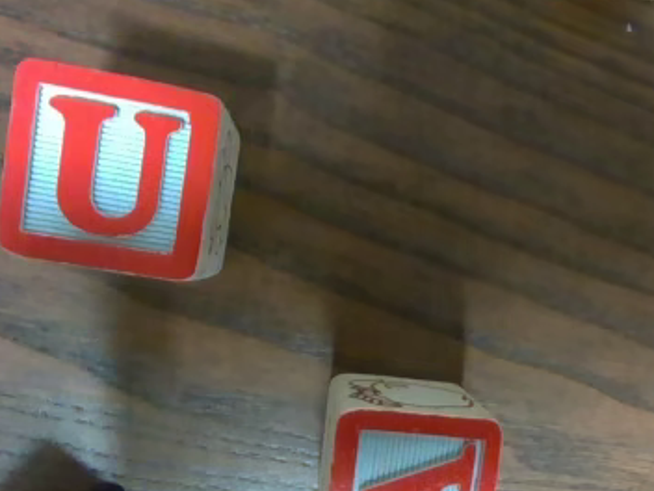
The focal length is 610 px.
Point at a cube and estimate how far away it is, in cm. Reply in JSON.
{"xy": [411, 436], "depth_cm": 10.5}
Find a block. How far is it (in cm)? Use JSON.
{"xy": [123, 142], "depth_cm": 9.3}
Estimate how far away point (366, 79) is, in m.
0.129
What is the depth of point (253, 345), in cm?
12.9
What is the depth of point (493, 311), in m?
0.138
